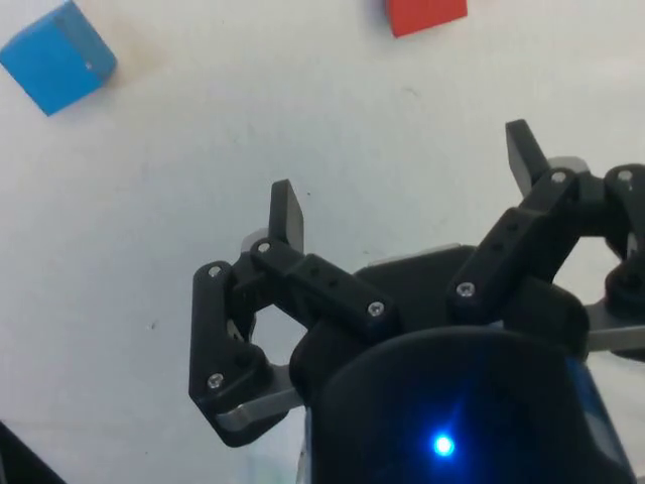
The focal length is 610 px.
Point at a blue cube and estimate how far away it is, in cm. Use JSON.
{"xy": [58, 55], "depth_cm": 40.5}
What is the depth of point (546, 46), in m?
0.470
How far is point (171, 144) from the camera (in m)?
0.501
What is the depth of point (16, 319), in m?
0.604
